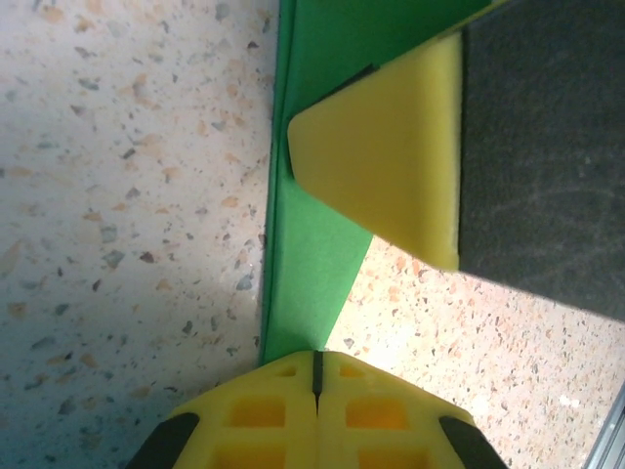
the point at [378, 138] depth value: 6.1 cm
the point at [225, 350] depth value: 8.1 cm
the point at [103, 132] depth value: 6.4 cm
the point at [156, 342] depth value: 7.3 cm
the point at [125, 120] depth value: 6.6 cm
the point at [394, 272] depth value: 10.9 cm
